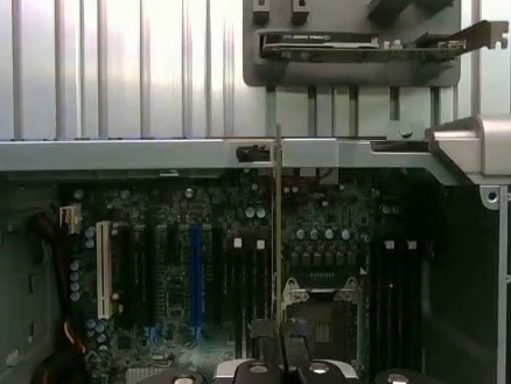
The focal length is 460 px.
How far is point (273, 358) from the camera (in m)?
0.118
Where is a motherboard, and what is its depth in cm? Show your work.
Pixel: (170, 269)
Edges: (69, 291), (420, 261)
Apparent span = sqrt((420 - 69)**2 + (291 - 261)**2) = 352 px
Real span ~ 32.2 cm
Distance = focal length * real span / apparent span = 460 * 32.2 / 352 = 42.1 cm
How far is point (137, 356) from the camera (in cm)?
42.2
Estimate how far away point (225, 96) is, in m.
0.435
